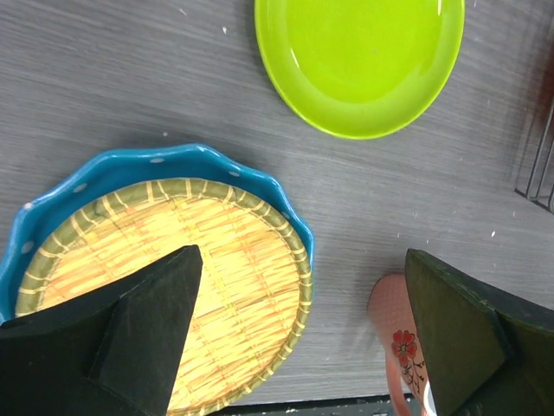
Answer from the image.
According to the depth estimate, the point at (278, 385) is 332 millimetres from the camera.
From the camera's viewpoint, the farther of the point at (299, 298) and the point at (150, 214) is the point at (299, 298).
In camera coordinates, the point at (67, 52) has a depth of 213 millimetres.
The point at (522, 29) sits 290 millimetres from the camera.
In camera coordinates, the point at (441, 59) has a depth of 263 millimetres.
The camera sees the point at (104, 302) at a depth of 90 millimetres.
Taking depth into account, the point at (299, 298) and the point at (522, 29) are 283 millimetres apart.
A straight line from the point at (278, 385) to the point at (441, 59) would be 300 millimetres long.
